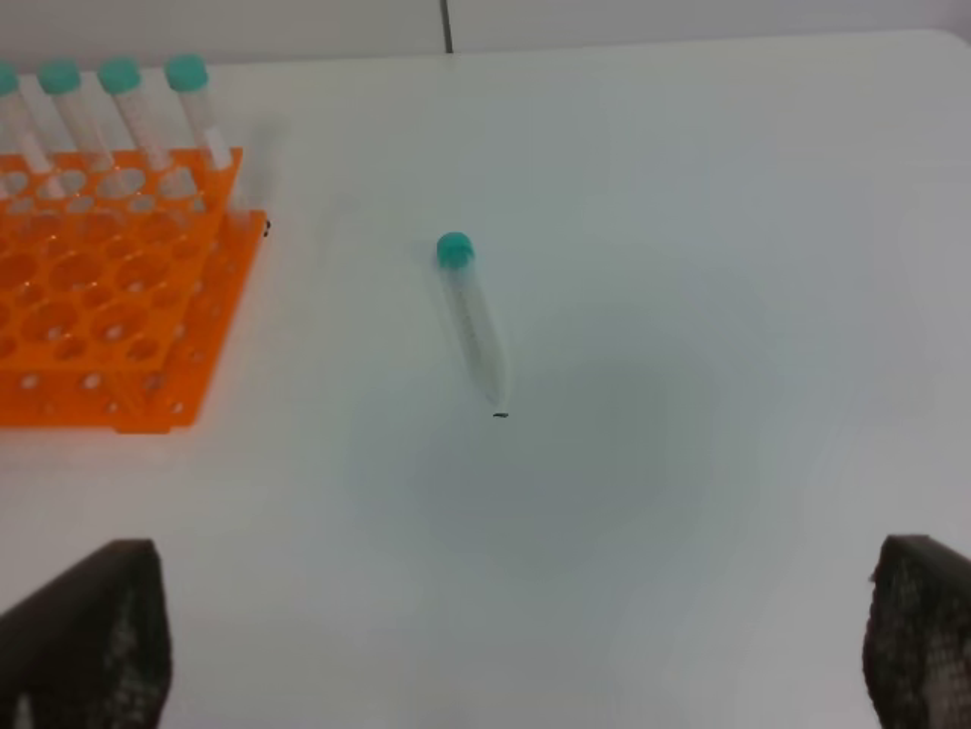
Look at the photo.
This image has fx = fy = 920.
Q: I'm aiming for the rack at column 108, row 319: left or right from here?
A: Left.
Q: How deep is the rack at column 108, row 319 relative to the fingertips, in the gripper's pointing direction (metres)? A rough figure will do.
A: About 0.33 m.
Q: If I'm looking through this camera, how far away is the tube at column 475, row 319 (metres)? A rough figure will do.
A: About 0.51 m.
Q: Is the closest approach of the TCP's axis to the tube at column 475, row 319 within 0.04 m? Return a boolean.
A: False
